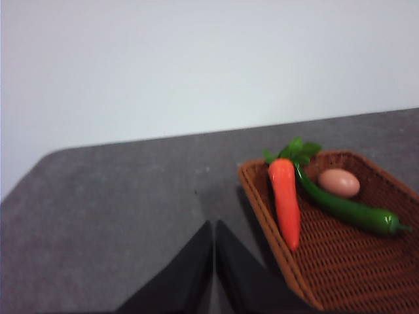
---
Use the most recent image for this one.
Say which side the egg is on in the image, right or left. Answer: right
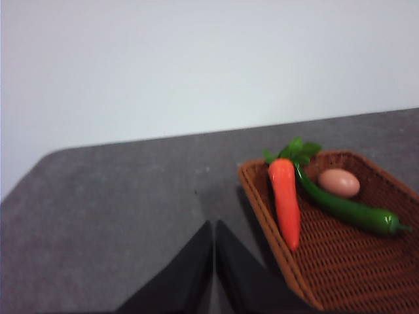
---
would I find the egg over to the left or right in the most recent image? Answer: right
